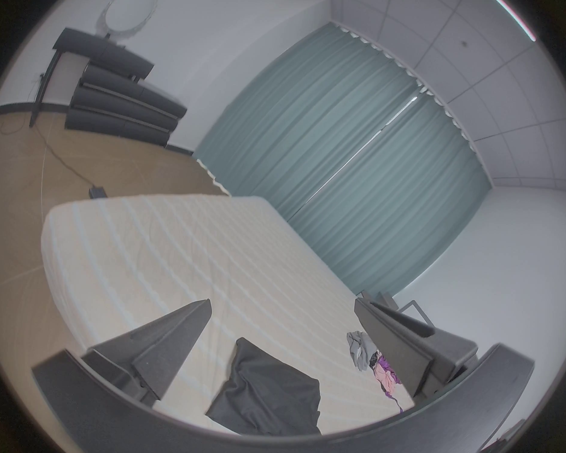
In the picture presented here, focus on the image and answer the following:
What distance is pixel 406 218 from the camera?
1500 mm

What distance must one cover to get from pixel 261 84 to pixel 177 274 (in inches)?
89.84

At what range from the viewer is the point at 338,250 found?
5.742ft

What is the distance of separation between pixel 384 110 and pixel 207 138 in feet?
7.43

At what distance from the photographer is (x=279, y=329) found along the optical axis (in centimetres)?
46.9

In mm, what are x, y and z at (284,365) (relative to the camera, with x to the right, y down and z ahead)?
(4, 389, 349)

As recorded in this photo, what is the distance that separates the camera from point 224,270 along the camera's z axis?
48.8 cm

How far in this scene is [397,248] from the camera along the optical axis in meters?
1.58

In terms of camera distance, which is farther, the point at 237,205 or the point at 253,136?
the point at 253,136

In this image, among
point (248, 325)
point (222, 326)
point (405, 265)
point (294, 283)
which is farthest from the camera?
point (405, 265)

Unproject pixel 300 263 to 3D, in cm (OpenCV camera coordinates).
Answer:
(11.6, 24.8, 102.0)

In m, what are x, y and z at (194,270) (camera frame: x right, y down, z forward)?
(-0.250, 0.123, 0.397)

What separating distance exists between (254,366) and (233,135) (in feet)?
7.15

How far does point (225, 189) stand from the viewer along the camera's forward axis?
1928 millimetres

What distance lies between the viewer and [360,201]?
5.240 ft

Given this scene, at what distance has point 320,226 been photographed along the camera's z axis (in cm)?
174.6

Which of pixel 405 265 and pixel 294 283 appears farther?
pixel 405 265

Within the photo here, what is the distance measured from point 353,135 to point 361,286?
5.891 ft

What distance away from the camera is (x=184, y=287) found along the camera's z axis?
33.8 centimetres

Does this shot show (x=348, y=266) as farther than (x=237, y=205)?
Yes

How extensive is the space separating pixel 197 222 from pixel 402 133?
2.12 m

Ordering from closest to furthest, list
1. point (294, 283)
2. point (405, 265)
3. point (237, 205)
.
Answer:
point (294, 283) < point (237, 205) < point (405, 265)

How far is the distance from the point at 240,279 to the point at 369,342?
74.6 centimetres
